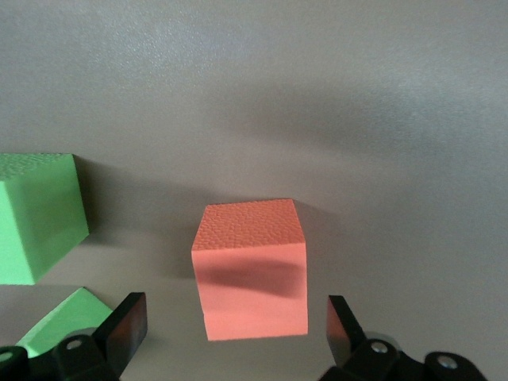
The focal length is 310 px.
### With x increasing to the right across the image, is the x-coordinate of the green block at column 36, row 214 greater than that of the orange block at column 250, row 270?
no

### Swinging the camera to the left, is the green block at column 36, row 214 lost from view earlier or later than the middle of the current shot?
later

